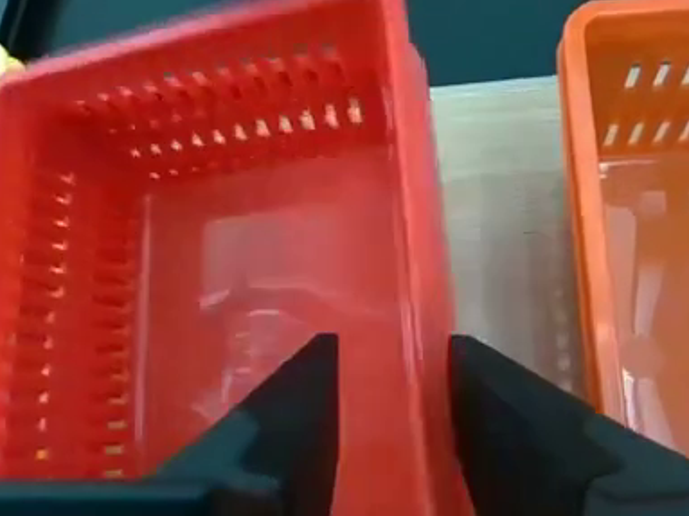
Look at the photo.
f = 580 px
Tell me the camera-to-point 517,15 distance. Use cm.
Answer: 25.2 centimeters
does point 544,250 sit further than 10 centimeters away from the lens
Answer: Yes
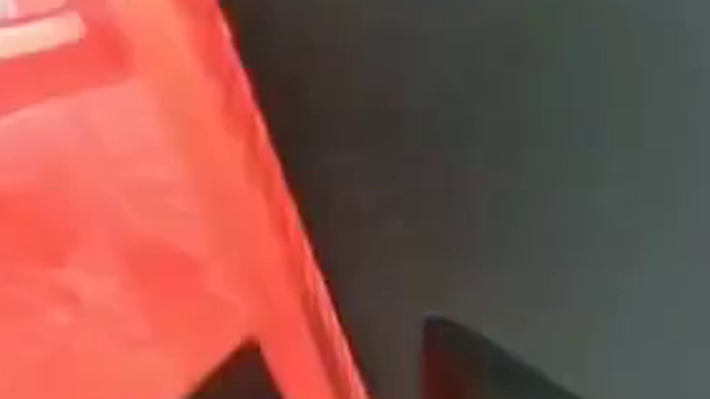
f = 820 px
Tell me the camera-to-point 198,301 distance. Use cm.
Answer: 14.3 centimeters
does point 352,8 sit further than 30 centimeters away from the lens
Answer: No
